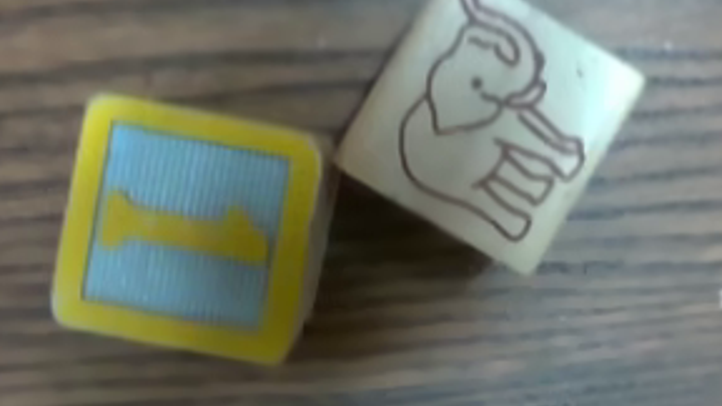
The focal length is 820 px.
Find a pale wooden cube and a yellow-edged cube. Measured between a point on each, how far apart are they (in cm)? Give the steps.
Pale wooden cube: at (500, 101), depth ~ 10.3 cm
Yellow-edged cube: at (204, 189), depth ~ 10.2 cm
Difference in the image plane ~ 3.9 cm
Depth difference = 10.3 - 10.2 = 0.1 cm
Distance = sqrt(difference in the image plane**2 + depth difference**2) = sqrt(3.9**2 + 0.1**2) = 3.9 cm
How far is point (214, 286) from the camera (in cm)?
10.2
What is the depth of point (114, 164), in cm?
10.1
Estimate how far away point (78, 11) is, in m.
0.13
